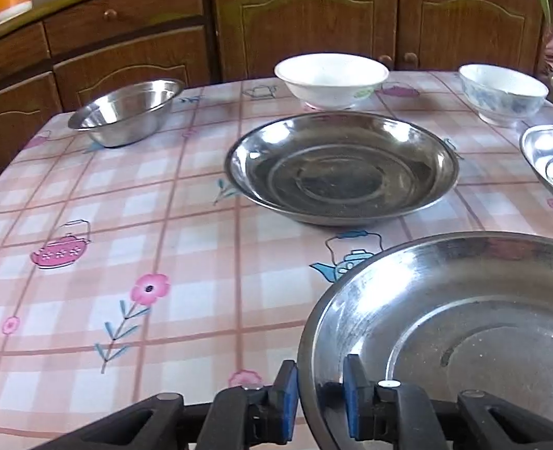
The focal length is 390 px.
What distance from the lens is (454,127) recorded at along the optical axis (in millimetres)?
456

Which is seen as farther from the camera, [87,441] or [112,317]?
[112,317]

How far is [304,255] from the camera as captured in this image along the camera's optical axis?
0.29 metres

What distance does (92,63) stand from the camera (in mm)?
750

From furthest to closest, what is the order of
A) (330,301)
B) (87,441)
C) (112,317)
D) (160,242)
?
1. (160,242)
2. (112,317)
3. (330,301)
4. (87,441)

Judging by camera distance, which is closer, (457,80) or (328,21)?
(457,80)

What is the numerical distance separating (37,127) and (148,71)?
320 mm

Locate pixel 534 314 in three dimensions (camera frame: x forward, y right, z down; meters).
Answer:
(0.181, 0.146, 0.047)

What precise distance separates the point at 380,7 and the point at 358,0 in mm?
49

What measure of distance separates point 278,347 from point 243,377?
29 mm

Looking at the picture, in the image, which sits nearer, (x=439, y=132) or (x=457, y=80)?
(x=439, y=132)

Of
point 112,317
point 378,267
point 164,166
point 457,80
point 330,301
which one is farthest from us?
point 457,80

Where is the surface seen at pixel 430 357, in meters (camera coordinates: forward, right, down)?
(0.173, 0.076, 0.065)

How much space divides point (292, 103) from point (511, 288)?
1.358 feet

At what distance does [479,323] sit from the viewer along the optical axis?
18.5 cm

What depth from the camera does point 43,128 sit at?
1.988 ft

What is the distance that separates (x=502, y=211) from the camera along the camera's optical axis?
0.31 meters

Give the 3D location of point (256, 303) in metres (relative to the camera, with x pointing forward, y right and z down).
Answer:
(0.257, -0.014, 0.052)

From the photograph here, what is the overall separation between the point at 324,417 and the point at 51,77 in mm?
929

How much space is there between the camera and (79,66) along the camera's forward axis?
2.455 ft

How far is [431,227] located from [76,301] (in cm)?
29.2

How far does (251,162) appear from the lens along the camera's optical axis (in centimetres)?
37.6

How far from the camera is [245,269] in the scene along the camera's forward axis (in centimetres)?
28.3
